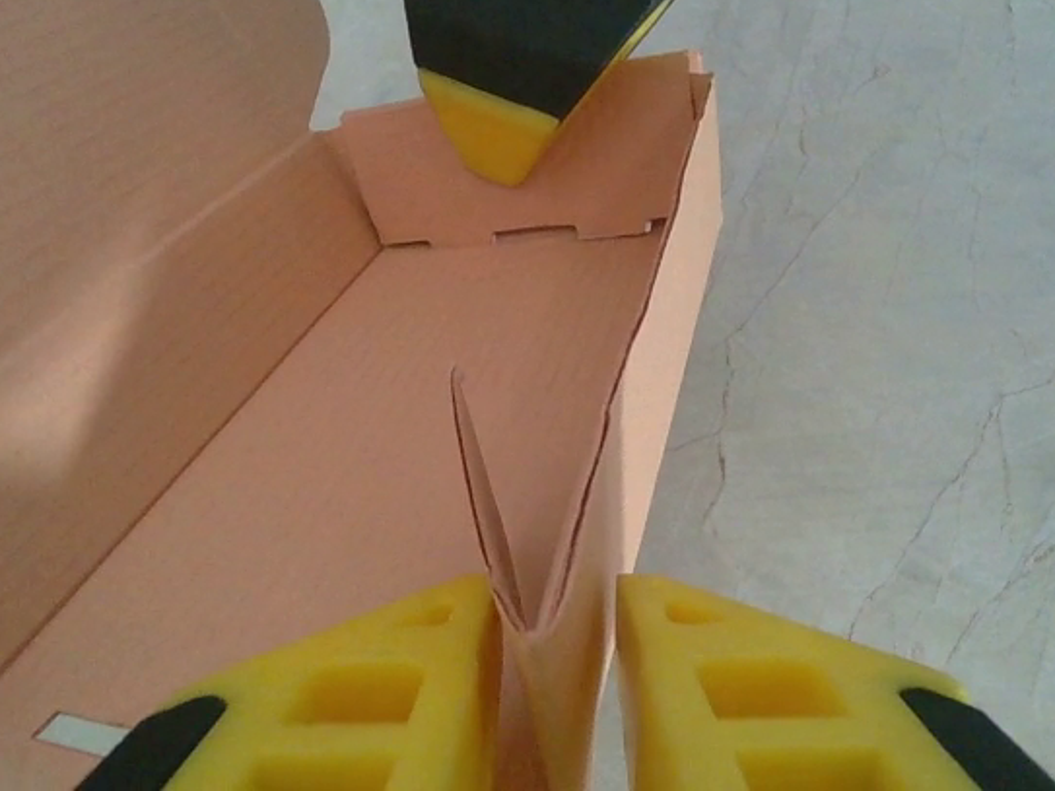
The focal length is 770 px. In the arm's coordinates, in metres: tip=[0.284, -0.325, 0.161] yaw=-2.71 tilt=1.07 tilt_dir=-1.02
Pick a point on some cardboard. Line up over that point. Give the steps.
Cardboard: at (238, 329)
Going straight down, the gripper lands at: (558, 615)
Error right in the image ≈ -0.085 m
Error up in the image ≈ 0.079 m
Image right, in the arm's axes = (cos(yaw), sin(yaw)) = (cos(-2.71), sin(-2.71)) = (-0.908, -0.418)
Image up, in the arm's axes = (-sin(yaw), cos(yaw)) = (0.418, -0.908)
Move = error right × image right + error up × image up = -0.085 × (-0.908, -0.418) + 0.079 × (0.418, -0.908) = (0.110, -0.036) m
Target = tip + move = (0.284, -0.325) + (0.110, -0.036) = (0.394, -0.361) m
Distance to move = √(0.110² + (-0.036)²) = 0.116 m
Lined up before the move (within 0.02 m)? 0.116 ≥ 0.02, so no
